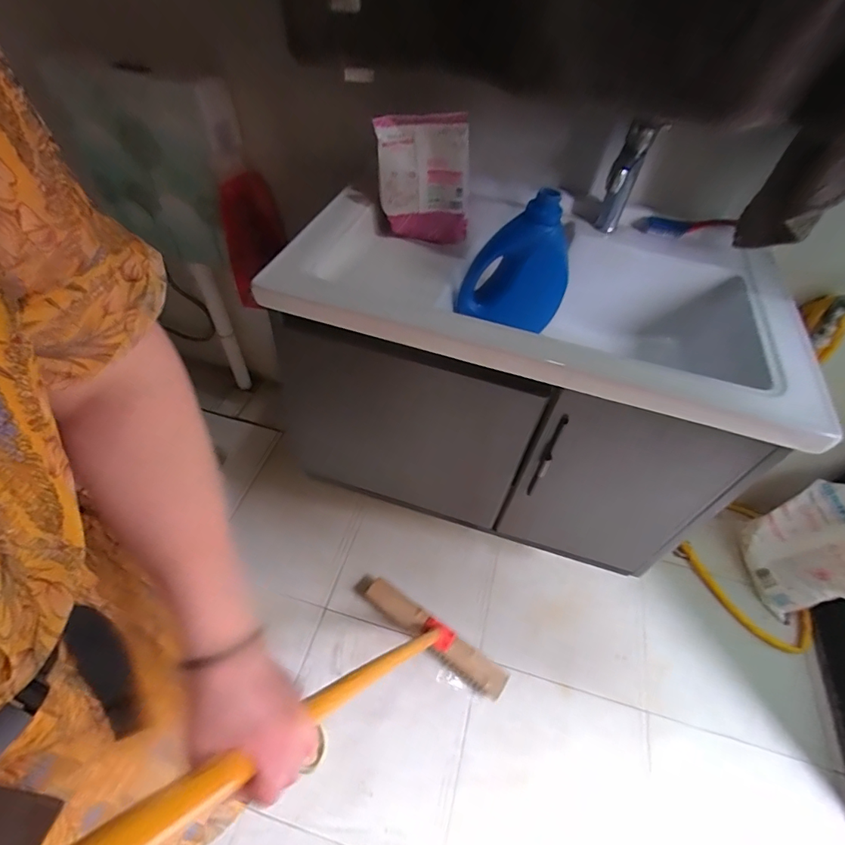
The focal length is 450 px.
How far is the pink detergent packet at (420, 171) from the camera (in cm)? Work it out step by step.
Endpoints: (425, 115), (426, 242)
Real size ≈ 23.2 cm
Size in pixels = √((426 - 425)² + (242 - 115)²) = 127 px
Distance = focal length × real size / size in pixels = 450 × 23.2 / 127 = 82.2 cm
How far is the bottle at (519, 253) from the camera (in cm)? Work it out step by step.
Endpoints: (557, 190), (491, 322)
Real size ≈ 24.8 cm
Size in pixels = √((557 - 491)² + (322 - 190)²) = 148 px
Distance = focal length × real size / size in pixels = 450 × 24.8 / 148 = 75.4 cm
